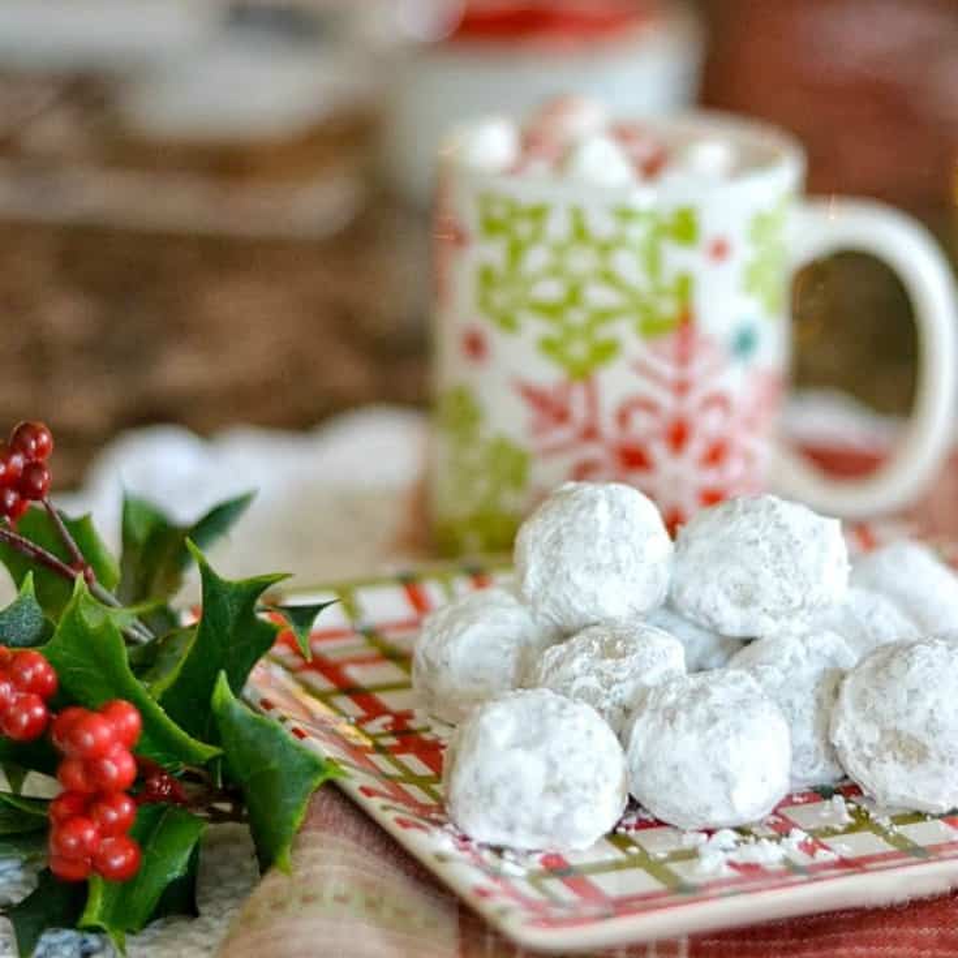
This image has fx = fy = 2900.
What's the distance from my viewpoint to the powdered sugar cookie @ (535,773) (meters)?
0.509 meters
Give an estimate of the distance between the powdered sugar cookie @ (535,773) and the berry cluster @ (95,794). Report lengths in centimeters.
7.6 centimeters
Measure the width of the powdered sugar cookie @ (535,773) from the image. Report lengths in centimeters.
3.2 centimeters
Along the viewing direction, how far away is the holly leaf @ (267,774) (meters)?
0.513 meters
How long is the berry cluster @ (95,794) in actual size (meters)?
0.029 meters
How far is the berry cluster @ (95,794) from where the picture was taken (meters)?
0.502 meters
